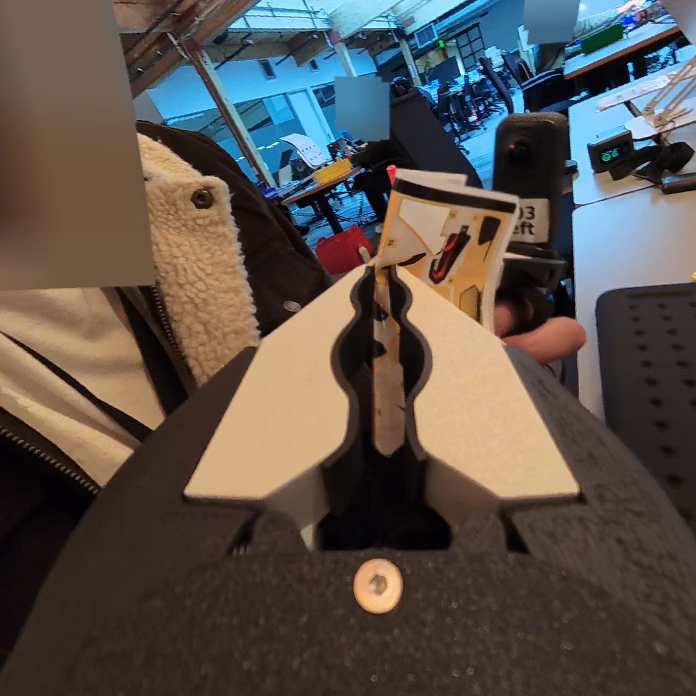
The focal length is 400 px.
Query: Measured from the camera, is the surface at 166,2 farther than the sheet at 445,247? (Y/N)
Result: Y
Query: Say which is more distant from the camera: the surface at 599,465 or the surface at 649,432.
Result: Farther: the surface at 649,432
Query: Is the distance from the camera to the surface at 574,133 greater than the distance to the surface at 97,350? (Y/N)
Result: Y
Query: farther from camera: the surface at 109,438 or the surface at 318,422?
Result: The surface at 109,438.
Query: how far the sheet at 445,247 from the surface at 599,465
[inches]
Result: Somewhere around 3.5 inches.
